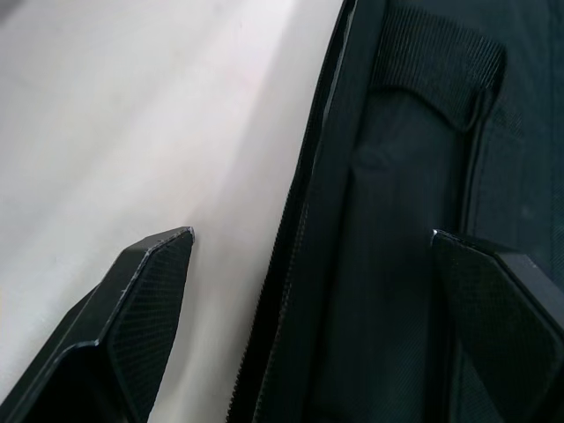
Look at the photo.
Operator: In this image, is point <168, 200> over 0.23 m away from the camera? Answer yes or no.
Robot: no
Operator: Depth estimate for point <528, 164>, please.
Robot: The camera is 0.117 m from point <528, 164>.
Operator: How far away from the viewer does point <146, 355> sit?
Robot: It's roughly 0.069 m from the lens.
Operator: When you look at this picture and think about how far things are from the camera, which would you say is nearer, point <144, 354> or point <397, 338>?
Robot: Point <144, 354> is closer to the camera.
